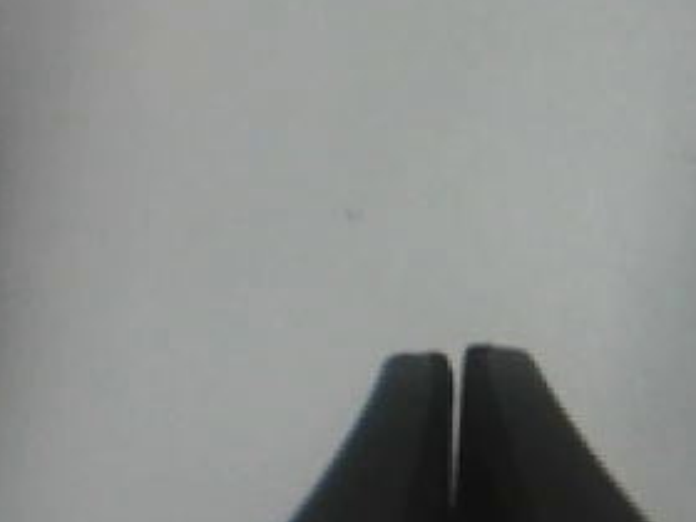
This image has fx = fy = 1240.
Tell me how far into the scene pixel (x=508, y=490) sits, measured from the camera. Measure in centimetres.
9.2 centimetres
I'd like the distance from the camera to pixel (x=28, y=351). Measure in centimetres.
27.0 centimetres
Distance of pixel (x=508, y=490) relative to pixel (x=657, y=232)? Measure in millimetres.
124 millimetres
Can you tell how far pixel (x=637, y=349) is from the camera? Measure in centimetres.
21.1 centimetres
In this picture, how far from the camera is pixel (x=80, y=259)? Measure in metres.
0.261 metres
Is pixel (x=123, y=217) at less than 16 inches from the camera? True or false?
true
